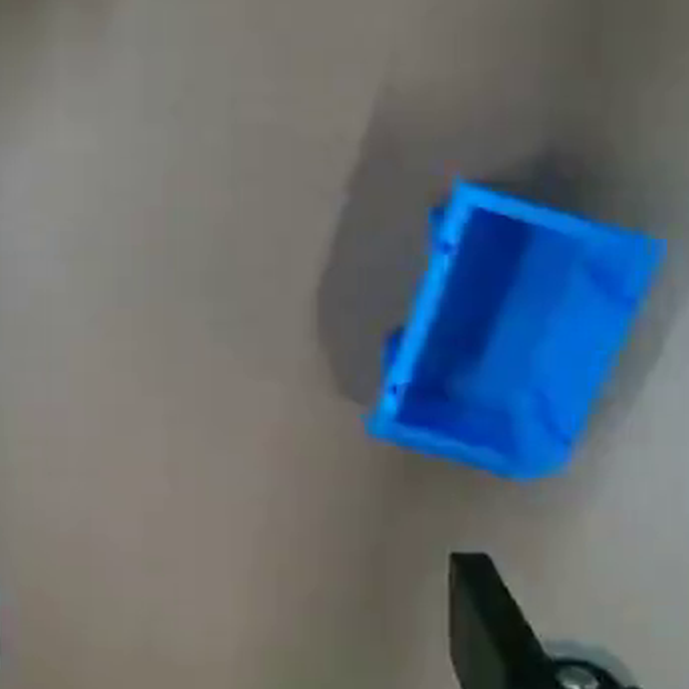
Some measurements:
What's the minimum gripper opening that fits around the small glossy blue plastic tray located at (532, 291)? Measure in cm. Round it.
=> About 11cm.
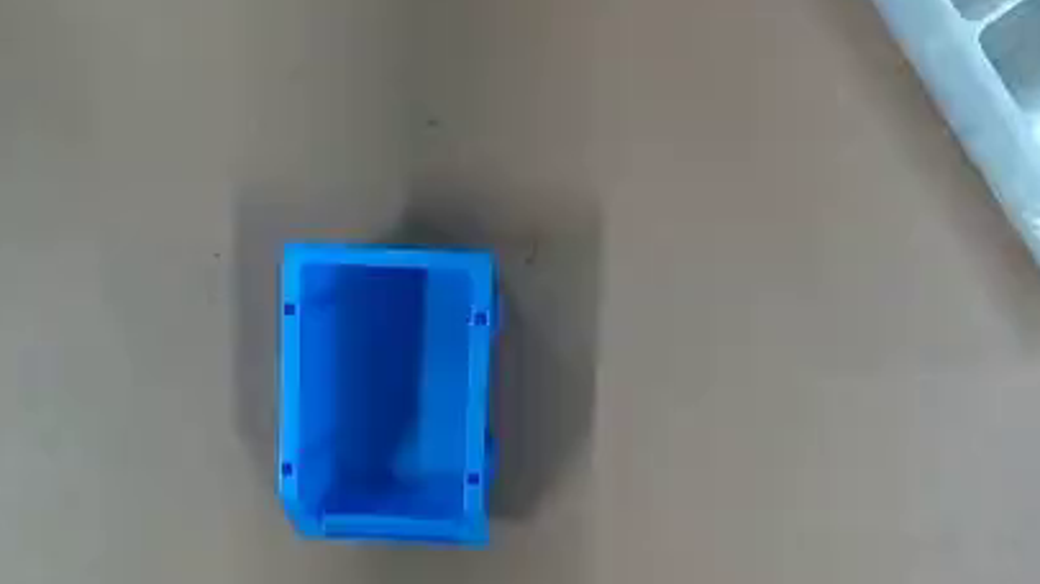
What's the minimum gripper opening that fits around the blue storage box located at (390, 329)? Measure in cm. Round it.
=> About 11cm.
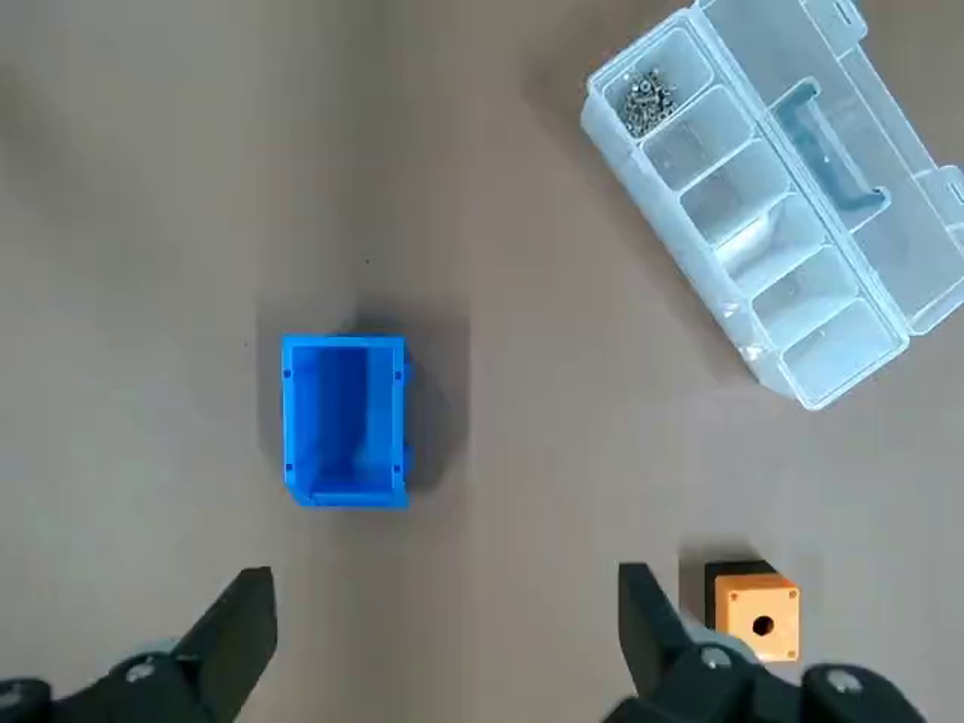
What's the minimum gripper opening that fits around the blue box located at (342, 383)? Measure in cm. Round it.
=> About 11cm.
